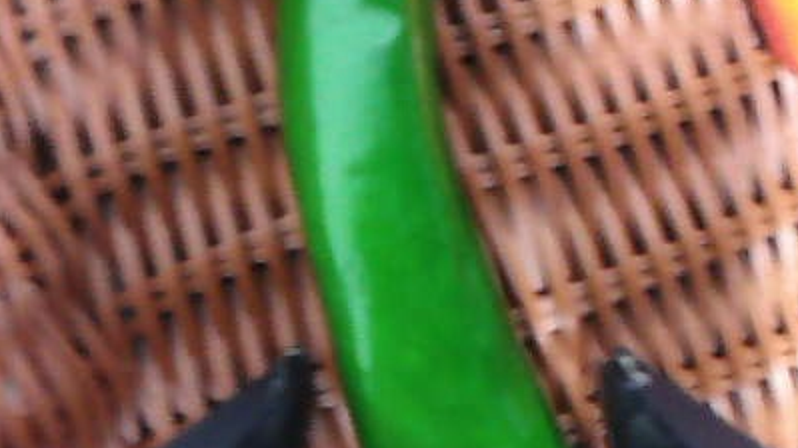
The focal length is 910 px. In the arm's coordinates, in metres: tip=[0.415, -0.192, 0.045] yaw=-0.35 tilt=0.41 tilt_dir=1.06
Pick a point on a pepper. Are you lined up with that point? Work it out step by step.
Pepper: at (407, 237)
Going straight down, the gripper lands at: (466, 415)
Error right in the image ≈ -0.008 m
Error up in the image ≈ 0.024 m
Image right, in the arm's axes = (cos(yaw), sin(yaw)) = (cos(-0.35), sin(-0.35)) = (0.939, -0.343)
Image up, in the arm's axes = (-sin(yaw), cos(yaw)) = (0.343, 0.939)
Move = error right · image right + error up · image up = -0.008 · (0.939, -0.343) + 0.024 · (0.343, 0.939) = (0.001, 0.025) m
New position = tip + move = (0.415, -0.192) + (0.001, 0.025) = (0.416, -0.167) m
Distance to move = √(0.001² + 0.025²) = 0.025 m
Lined up (within 0.02 m)? 0.025 ≥ 0.02, so no
